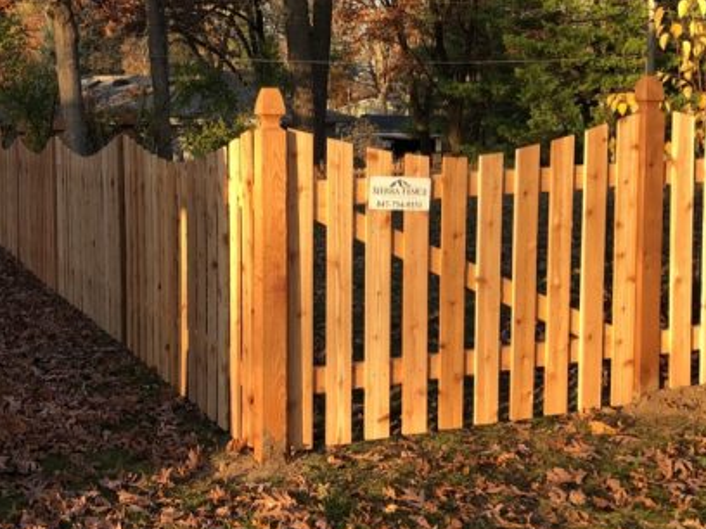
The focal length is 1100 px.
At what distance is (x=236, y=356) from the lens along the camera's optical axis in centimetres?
561

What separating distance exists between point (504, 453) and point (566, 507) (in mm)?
633

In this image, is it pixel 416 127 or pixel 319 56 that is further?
pixel 416 127

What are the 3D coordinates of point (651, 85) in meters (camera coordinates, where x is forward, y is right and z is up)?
(6.17, 1.67, 1.01)

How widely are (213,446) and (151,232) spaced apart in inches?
81.3

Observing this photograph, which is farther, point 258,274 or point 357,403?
point 357,403

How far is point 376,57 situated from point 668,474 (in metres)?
47.7

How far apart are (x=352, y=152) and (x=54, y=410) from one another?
2.46 metres

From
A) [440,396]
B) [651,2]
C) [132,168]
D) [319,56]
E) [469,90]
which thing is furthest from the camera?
[469,90]

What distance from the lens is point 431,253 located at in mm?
5664

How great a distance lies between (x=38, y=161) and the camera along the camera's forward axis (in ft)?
38.1

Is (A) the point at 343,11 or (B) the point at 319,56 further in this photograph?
(A) the point at 343,11

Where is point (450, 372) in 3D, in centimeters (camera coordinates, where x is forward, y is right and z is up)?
(575, 51, -56)

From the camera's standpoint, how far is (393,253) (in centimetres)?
561

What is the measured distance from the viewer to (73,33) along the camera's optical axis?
16875 millimetres

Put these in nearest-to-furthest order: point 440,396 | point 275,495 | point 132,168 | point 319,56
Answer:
1. point 275,495
2. point 440,396
3. point 132,168
4. point 319,56

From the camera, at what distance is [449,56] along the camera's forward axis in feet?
136

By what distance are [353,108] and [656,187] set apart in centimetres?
6057

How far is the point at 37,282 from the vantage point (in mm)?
11950

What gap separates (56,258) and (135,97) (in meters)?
31.9

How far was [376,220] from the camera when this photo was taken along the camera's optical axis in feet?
18.0

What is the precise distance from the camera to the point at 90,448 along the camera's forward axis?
5760 mm

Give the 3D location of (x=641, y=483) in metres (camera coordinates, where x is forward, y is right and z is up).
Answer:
(5.13, 1.32, -1.00)
